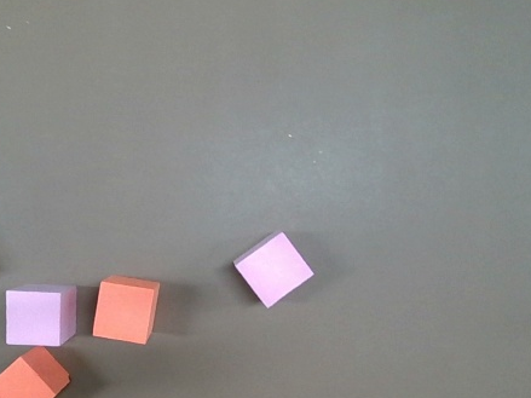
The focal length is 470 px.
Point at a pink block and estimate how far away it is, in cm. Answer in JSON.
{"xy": [271, 266], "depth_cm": 50.7}
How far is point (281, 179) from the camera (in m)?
0.56
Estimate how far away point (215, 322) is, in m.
0.57
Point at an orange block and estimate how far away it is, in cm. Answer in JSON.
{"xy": [29, 384], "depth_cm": 51.8}
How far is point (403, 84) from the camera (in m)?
0.55
